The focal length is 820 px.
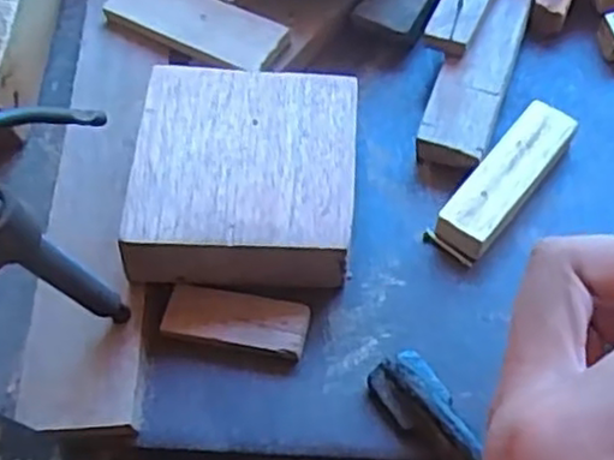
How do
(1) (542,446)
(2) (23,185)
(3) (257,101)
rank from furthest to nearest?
(2) (23,185), (3) (257,101), (1) (542,446)

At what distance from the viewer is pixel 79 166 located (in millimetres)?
370

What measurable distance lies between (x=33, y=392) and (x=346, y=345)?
12.2 cm

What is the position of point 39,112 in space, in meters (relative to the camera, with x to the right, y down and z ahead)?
(-0.076, -0.033, 0.232)

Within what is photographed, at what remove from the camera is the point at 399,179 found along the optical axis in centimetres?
36.5

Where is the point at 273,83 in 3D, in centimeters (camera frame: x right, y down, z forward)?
(-1.4, -6.3, 35.1)

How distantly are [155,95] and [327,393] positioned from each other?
0.142 m

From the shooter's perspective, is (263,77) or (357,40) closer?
(263,77)

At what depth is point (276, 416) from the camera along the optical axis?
1.038 feet

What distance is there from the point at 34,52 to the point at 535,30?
245mm

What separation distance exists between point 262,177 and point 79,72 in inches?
5.25

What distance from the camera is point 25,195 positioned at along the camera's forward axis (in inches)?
15.26

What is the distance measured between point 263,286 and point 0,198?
4.78 inches

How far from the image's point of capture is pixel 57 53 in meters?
0.422

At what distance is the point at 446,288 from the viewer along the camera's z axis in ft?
1.110

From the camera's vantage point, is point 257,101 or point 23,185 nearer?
point 257,101

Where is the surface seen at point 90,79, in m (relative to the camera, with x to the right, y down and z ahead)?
(-0.106, -0.074, 0.398)

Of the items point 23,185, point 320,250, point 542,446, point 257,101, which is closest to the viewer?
point 542,446

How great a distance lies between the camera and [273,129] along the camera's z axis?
33.9 cm

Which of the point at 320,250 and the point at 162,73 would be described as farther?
the point at 162,73

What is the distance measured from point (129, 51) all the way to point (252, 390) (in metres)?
0.186

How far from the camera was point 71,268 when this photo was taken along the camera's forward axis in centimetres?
28.5

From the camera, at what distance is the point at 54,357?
0.323 meters
